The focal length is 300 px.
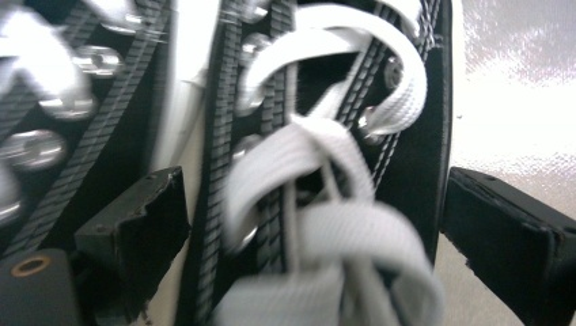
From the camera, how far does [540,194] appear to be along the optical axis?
0.268 meters

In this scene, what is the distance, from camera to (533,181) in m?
0.268

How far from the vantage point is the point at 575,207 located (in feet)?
0.869
